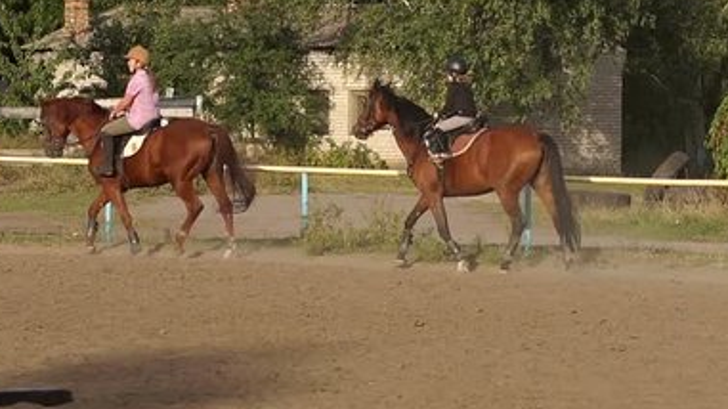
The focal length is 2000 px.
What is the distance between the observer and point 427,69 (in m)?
38.3

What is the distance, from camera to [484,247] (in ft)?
75.1

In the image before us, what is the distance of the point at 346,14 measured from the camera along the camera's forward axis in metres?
41.5

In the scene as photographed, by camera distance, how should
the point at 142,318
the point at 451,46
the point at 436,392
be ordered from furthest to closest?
1. the point at 451,46
2. the point at 142,318
3. the point at 436,392

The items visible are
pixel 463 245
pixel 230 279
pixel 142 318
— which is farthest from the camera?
pixel 463 245

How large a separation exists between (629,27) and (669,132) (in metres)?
12.0

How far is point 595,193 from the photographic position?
3008 centimetres

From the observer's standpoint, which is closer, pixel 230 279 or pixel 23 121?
pixel 230 279

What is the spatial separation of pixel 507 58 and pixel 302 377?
25.5 meters

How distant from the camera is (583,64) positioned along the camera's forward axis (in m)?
38.3

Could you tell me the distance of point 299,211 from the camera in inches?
1113

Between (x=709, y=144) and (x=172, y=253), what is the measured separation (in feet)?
34.2

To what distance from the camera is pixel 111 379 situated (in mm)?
12303

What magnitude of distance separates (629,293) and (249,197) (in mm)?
4829

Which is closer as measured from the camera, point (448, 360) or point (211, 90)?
point (448, 360)

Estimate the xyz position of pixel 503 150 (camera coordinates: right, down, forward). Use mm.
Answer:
(1446, -565, 20743)

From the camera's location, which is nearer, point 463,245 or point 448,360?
point 448,360

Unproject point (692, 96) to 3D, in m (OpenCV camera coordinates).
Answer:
(7.78, -2.56, 47.31)

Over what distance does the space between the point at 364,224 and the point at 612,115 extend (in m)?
24.8

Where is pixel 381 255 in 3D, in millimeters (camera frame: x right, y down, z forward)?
(193, 567, 22422)

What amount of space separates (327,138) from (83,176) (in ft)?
48.3

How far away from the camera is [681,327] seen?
15.7 meters

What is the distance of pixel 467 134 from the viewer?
2100 centimetres
